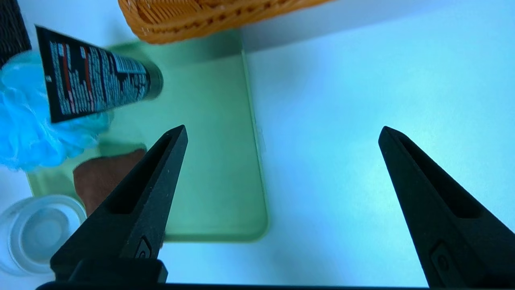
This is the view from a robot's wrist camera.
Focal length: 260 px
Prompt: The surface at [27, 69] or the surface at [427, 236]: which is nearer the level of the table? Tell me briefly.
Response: It's the surface at [27, 69].

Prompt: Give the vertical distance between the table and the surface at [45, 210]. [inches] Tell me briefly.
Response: It's 2.0 inches up.

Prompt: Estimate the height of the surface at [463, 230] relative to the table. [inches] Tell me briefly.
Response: Its height is 8.9 inches.

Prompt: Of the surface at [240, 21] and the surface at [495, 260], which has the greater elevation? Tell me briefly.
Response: It's the surface at [495, 260].

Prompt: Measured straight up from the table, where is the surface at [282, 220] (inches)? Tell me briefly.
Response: Its height is 0.0 inches.

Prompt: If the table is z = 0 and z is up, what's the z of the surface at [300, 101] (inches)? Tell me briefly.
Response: It's 0.0 inches up.

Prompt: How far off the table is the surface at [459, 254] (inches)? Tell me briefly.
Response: It's 8.9 inches up.

